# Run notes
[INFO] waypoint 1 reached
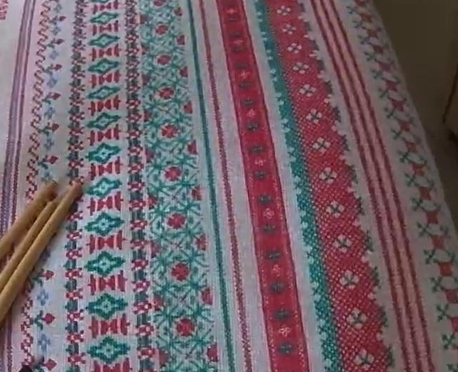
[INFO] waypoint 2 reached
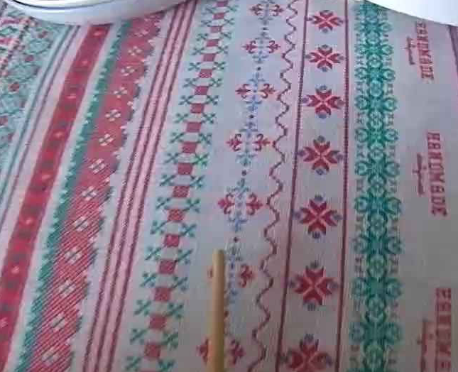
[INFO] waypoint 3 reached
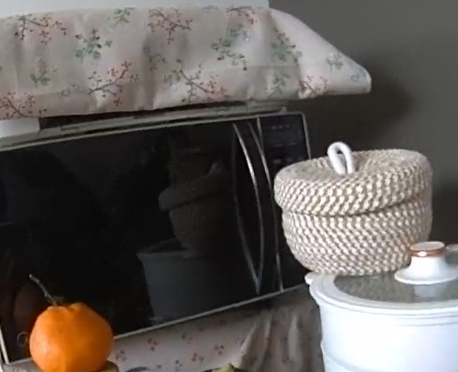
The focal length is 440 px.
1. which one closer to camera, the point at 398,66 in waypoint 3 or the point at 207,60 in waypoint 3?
the point at 207,60 in waypoint 3
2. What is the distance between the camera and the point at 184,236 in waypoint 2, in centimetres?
20.6 cm
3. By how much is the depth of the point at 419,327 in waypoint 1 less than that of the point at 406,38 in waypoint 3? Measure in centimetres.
60.5 cm
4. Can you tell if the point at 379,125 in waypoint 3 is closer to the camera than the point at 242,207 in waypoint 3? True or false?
false
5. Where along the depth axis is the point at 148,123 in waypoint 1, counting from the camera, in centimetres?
23.9 cm
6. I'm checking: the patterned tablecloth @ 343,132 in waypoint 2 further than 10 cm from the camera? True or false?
true
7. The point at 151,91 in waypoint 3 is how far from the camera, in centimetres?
62.1 cm
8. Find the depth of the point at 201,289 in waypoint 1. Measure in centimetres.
20.0 cm
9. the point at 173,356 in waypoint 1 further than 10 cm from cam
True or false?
true
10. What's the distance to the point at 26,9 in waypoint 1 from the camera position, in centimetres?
29.2 cm
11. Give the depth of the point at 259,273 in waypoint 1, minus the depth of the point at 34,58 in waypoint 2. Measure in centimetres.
-8.4 cm
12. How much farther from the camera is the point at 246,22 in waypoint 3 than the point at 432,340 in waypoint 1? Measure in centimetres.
51.0 cm
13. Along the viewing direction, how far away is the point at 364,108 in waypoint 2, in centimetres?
22.9 cm
